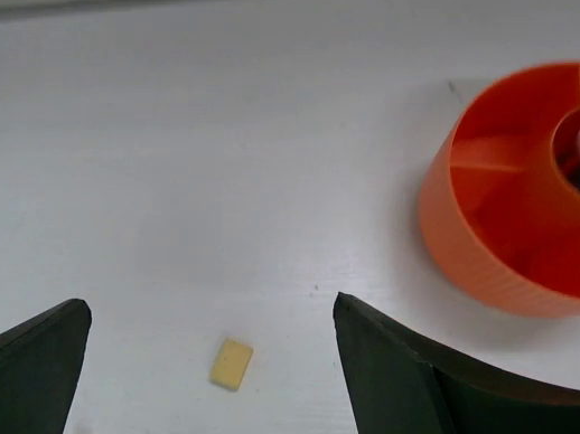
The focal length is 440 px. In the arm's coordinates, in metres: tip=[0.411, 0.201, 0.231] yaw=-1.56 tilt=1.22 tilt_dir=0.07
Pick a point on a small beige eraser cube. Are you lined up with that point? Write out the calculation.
Small beige eraser cube: pixel (235, 355)
Where the gripper would land, going straight down: (263, 360)
Gap right in the picture: about -0.020 m
Gap up in the picture: about 0.003 m
Picture right, in the arm's axes = (cos(yaw), sin(yaw)) = (cos(-1.56), sin(-1.56)) = (0.011, -1.000)
Picture up, in the arm's axes = (-sin(yaw), cos(yaw)) = (1.000, 0.011)
Move = gap right * picture right + gap up * picture up = -0.020 * (0.011, -1.000) + 0.003 * (1.000, 0.011) = (0.003, 0.020) m
New position = tip + move = (0.411, 0.201) + (0.003, 0.020) = (0.414, 0.221) m
Length of the move = sqrt(0.003^2 + 0.020^2) = 0.02022 m
Lined up (within 0.02 m)? 0.02022 >= 0.02, so no
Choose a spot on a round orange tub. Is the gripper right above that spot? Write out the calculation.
Round orange tub: pixel (501, 192)
Where the gripper would land, going straight down: (263, 360)
Gap right in the picture: about 0.157 m
Gap up in the picture: about 0.090 m
Picture right, in the arm's axes = (cos(yaw), sin(yaw)) = (cos(-1.56), sin(-1.56)) = (0.011, -1.000)
Picture up, in the arm's axes = (-sin(yaw), cos(yaw)) = (1.000, 0.011)
Move = gap right * picture right + gap up * picture up = 0.157 * (0.011, -1.000) + 0.090 * (1.000, 0.011) = (0.092, -0.156) m
New position = tip + move = (0.411, 0.201) + (0.092, -0.156) = (0.503, 0.045) m
Length of the move = sqrt(0.092^2 + (-0.156)^2) = 0.181 m
Lined up (within 0.02 m)? 0.181 >= 0.02, so no
